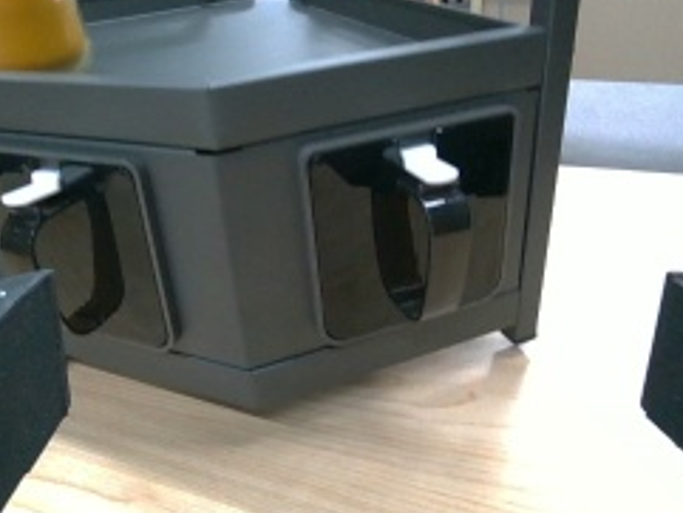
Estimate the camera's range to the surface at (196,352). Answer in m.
About 0.236m.

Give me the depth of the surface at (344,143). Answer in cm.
About 20.1cm.

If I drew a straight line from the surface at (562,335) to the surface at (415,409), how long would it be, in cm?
About 8.6cm.

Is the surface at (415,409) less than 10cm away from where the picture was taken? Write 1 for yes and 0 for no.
0

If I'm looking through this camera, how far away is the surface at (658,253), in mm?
About 350mm.

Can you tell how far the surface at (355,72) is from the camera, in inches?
About 7.6in.

